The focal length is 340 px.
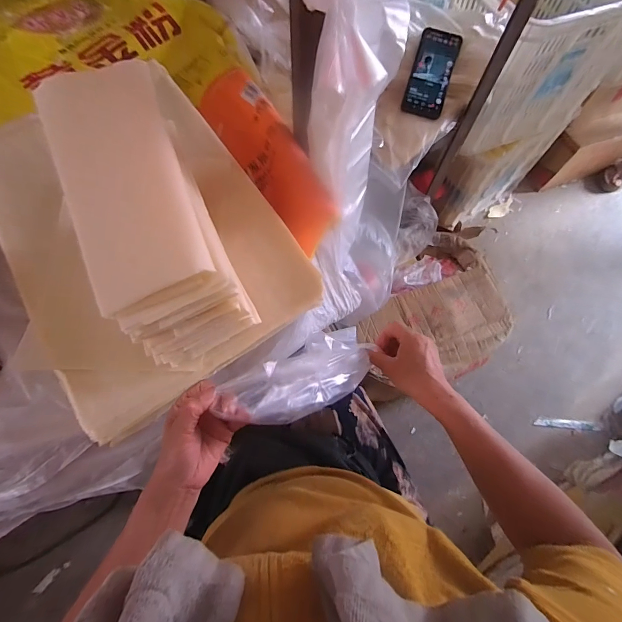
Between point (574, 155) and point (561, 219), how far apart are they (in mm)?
224

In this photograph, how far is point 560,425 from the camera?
1003 mm

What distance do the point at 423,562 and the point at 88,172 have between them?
447 millimetres

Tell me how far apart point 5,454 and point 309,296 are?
0.406 m

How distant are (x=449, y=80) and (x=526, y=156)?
63.3cm

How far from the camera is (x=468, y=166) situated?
0.974 meters

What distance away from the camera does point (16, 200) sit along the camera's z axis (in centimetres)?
48.8

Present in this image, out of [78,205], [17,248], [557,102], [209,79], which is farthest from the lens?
[557,102]

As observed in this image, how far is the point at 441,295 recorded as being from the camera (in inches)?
39.08

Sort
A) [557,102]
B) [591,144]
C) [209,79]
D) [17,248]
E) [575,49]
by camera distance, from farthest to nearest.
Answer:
[591,144]
[557,102]
[575,49]
[209,79]
[17,248]

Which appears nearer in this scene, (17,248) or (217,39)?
(17,248)

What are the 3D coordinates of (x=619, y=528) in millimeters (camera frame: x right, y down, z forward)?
(616, 435, 682)

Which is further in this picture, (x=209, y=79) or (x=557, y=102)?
(x=557, y=102)

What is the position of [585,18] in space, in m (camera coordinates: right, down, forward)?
(0.528, -0.562, 0.656)

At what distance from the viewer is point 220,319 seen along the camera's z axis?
37.3 cm

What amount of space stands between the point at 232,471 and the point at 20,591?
2.877 ft

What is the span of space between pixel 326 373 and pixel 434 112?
56.2 centimetres

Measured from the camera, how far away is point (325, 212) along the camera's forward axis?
47.2 centimetres

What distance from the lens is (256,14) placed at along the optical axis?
0.585 m

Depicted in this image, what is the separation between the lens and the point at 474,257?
1037mm

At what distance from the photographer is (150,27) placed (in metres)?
0.612

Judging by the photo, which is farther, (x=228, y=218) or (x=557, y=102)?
(x=557, y=102)

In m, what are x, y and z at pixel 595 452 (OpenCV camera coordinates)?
(0.768, 0.382, 0.922)
